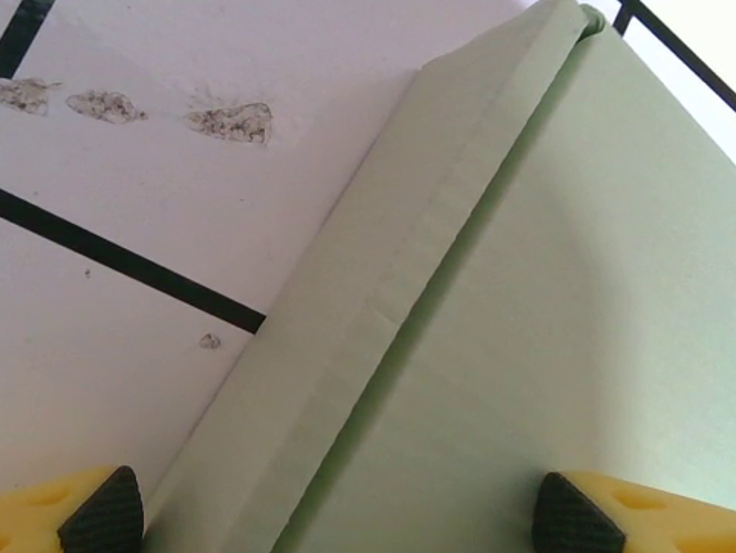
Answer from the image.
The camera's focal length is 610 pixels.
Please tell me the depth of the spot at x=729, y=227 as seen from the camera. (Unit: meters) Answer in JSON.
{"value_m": 0.103}
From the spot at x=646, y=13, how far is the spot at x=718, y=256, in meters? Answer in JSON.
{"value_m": 0.069}
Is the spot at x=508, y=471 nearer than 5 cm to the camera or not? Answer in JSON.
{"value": false}
